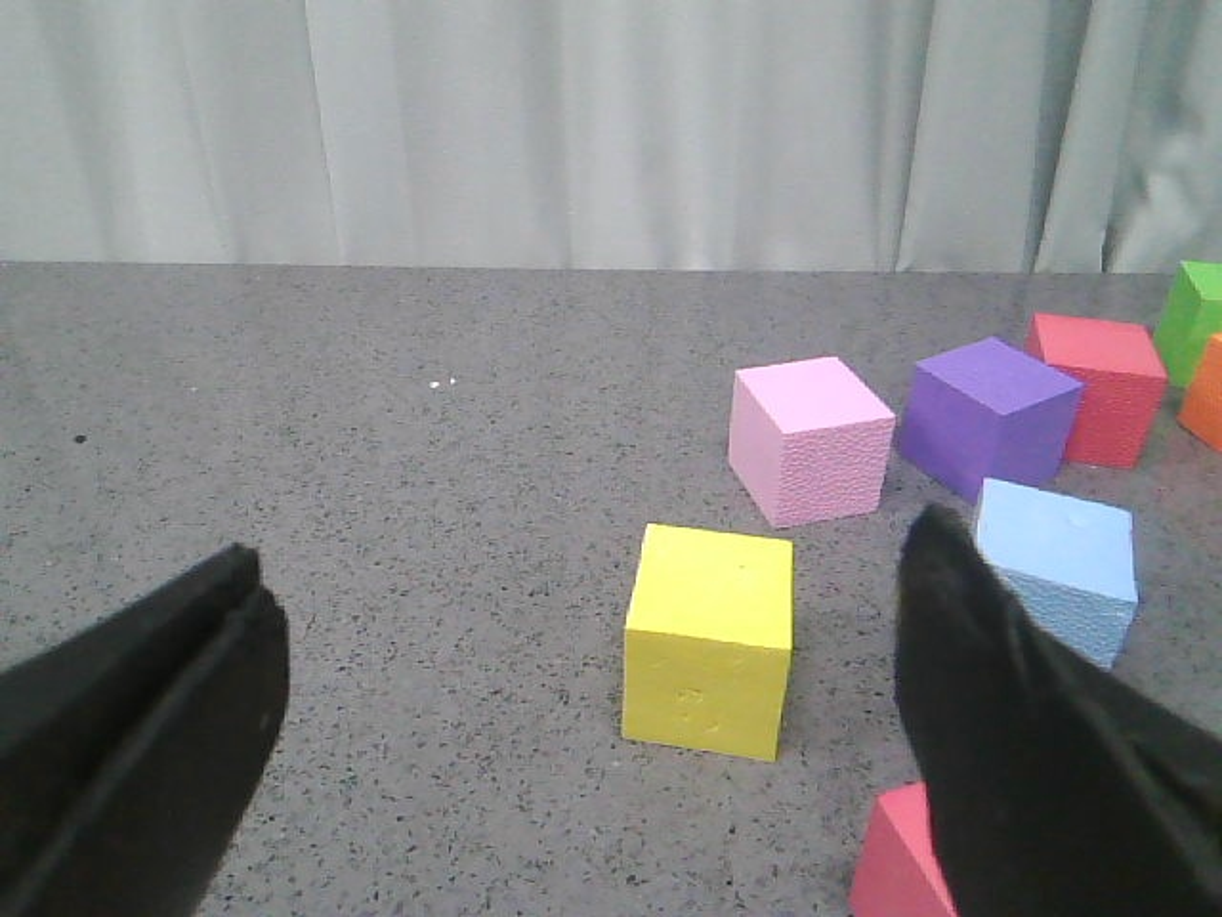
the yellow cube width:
5.9 cm
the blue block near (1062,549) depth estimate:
38.0 cm
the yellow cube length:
8.3 cm
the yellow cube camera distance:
34.4 cm
